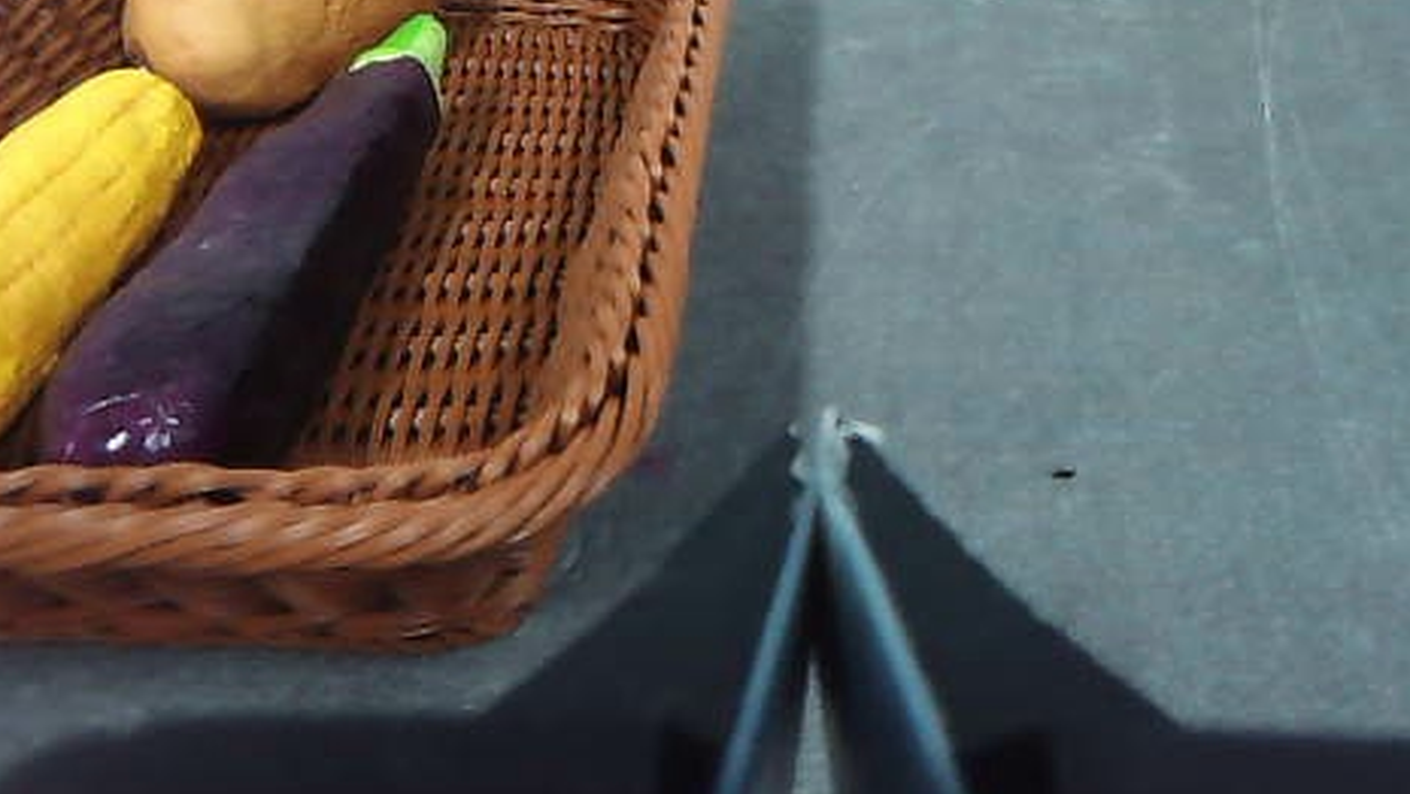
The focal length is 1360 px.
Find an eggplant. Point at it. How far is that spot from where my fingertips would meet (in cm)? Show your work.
Where the fingertips would meet: at (832, 459), depth ≈ 13.4 cm
Eggplant: at (207, 359), depth ≈ 24.7 cm
Ahead = object depth - fingertip depth = 24.7 - 13.4 = 11.3 cm
Right of the fingertips ≈ -11.2 cm
Down from the fingertips ≈ 0.4 cm
Distance = √(ahead² + right² + down²) = √(11.3² + (-11.2)² + 0.4²) = 15.9 cm
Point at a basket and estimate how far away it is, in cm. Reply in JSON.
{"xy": [510, 353], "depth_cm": 31.4}
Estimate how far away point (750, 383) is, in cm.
31.6
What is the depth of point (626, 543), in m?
0.277
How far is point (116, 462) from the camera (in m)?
0.232
